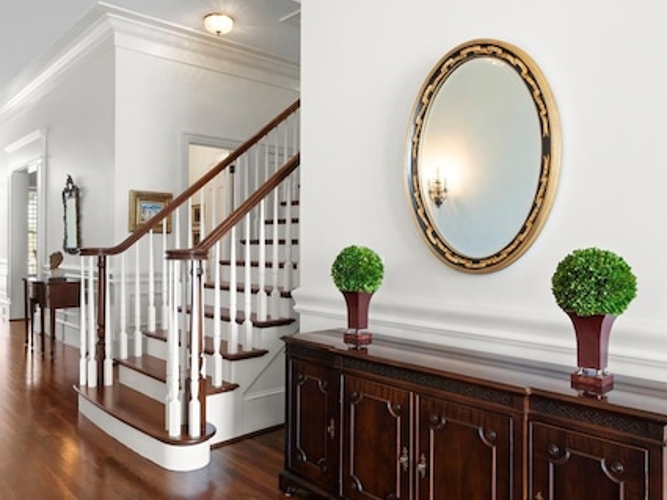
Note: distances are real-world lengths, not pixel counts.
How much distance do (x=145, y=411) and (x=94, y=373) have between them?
31.7 inches

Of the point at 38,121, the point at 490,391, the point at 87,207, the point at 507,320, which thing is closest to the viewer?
the point at 490,391

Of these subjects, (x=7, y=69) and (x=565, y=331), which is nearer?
(x=565, y=331)

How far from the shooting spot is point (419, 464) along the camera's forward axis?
213 centimetres

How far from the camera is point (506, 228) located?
7.60 ft

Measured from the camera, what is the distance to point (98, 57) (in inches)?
219

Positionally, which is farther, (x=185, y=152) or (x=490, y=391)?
(x=185, y=152)

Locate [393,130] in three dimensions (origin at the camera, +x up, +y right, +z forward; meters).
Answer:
(0.59, 0.29, 2.77)

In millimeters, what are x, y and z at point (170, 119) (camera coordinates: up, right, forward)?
(1397, -1754, 5716)

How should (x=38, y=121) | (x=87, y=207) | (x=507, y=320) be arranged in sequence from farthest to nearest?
(x=38, y=121) → (x=87, y=207) → (x=507, y=320)

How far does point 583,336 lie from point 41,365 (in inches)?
196

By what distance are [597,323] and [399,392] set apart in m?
0.75

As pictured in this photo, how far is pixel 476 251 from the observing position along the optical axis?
2.41 meters

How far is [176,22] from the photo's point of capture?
5.31 m

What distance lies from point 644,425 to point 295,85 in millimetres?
5962

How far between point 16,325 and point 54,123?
300cm

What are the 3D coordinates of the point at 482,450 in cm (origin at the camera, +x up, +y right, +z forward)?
(-69, 50, 196)

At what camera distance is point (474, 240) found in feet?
7.92

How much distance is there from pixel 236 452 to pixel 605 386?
2.14 metres

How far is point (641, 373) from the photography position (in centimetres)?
202

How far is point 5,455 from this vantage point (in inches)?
118

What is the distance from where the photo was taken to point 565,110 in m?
2.18

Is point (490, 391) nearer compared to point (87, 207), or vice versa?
point (490, 391)
